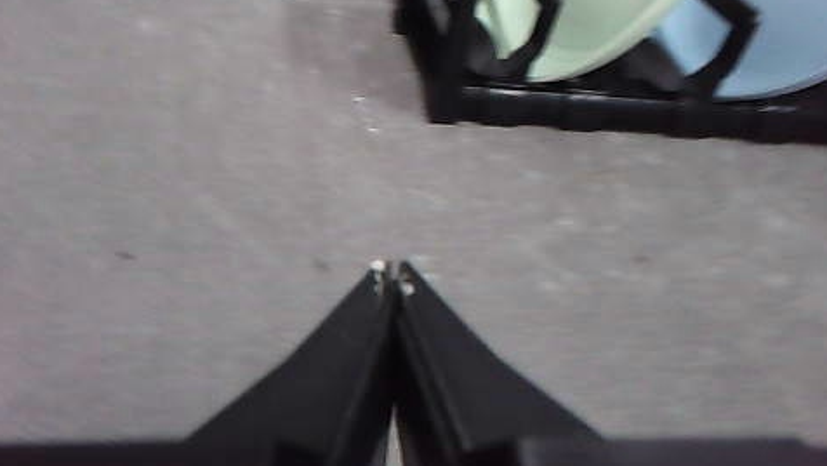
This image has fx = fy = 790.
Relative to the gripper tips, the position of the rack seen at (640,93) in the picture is higher.
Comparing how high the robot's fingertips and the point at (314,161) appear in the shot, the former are lower.
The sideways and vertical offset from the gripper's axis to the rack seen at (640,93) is 145 millimeters to the right and 69 millimeters down.
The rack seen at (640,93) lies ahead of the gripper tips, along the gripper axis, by 323 millimeters.
